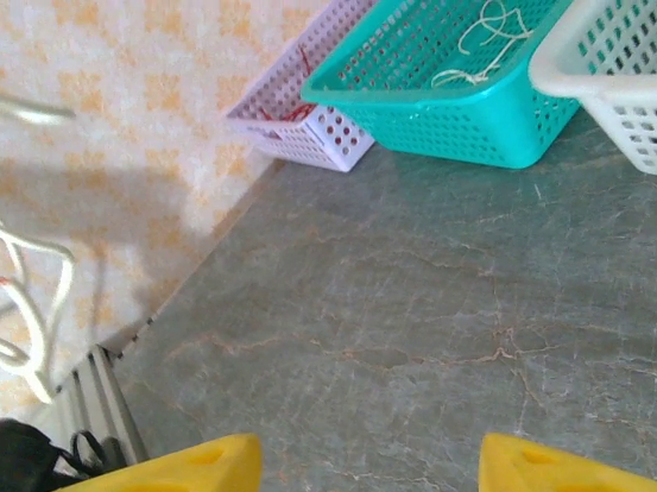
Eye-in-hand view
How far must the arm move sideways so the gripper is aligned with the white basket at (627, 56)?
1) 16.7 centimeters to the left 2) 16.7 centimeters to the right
2
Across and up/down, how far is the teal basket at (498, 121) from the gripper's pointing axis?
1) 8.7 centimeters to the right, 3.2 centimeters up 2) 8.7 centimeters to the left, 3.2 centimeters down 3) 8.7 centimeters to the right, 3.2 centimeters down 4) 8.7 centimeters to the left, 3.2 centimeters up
1
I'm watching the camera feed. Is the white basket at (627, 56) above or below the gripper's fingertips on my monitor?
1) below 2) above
2
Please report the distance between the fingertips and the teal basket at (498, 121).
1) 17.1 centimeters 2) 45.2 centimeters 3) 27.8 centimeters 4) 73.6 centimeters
3
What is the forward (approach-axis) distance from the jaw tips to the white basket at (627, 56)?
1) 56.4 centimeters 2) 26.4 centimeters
2
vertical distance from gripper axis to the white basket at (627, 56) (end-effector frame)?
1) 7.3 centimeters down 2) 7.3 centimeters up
2
